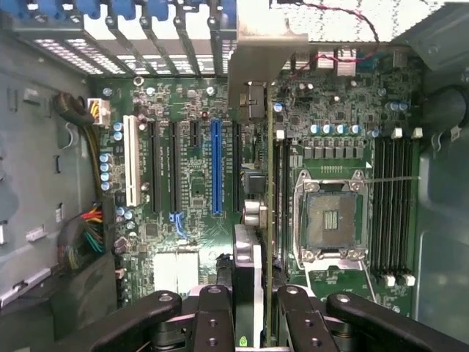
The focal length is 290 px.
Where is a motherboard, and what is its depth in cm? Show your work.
Position in the image: (179, 153)
Endpoints: (101, 177), (415, 185)
Apparent size = sqrt((415 - 101)^2 + (185 - 177)^2) = 314 px
Actual size: about 31.4 cm
Distance from the camera = focal length * actual size / apparent size = 290 * 31.4 / 314 = 29.0 cm
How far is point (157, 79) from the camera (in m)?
0.28
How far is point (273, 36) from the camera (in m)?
0.10
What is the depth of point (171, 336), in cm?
9.3
